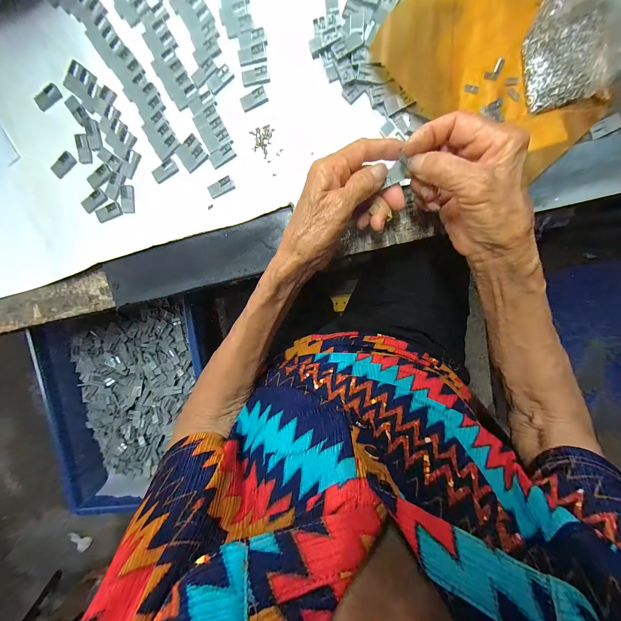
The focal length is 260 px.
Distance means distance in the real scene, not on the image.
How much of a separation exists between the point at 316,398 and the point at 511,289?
0.193m

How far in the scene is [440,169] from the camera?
18.0 cm

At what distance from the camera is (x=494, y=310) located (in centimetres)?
23.4

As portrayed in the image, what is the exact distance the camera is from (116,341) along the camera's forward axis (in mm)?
491

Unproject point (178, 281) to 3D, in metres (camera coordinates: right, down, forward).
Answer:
(-0.143, -0.031, 0.284)

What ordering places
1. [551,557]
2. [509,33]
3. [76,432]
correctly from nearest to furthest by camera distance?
[551,557] < [509,33] < [76,432]

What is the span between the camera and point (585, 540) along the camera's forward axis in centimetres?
15.5

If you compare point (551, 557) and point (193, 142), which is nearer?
point (551, 557)

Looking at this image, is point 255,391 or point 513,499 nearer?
point 513,499

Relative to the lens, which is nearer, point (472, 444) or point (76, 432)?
point (472, 444)

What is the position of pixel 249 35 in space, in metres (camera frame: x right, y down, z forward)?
(-0.060, -0.269, 0.257)

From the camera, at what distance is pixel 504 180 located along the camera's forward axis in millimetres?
173

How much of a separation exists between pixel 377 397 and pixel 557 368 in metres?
0.157

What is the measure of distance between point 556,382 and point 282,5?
1.422ft

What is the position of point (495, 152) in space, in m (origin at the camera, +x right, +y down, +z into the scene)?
(0.126, -0.107, 0.178)

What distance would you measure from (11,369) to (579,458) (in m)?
0.891

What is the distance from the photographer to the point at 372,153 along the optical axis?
0.684 ft

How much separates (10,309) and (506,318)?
0.546 metres

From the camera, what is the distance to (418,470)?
7.89 inches

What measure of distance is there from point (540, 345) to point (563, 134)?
19.7 centimetres

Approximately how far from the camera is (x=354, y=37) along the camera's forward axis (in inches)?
9.62

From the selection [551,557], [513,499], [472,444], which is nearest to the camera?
[551,557]

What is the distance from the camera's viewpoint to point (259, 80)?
261mm
